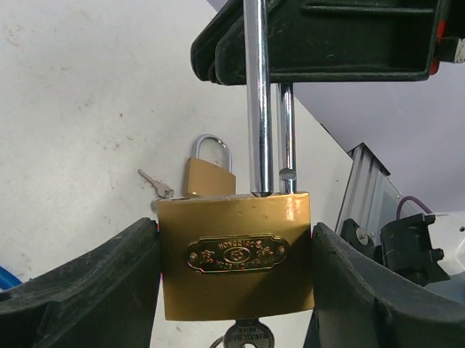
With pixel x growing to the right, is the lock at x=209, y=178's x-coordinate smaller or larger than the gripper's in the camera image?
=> smaller
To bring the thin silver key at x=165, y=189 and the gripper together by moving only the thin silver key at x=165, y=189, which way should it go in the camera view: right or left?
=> right
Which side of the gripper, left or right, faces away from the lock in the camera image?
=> right
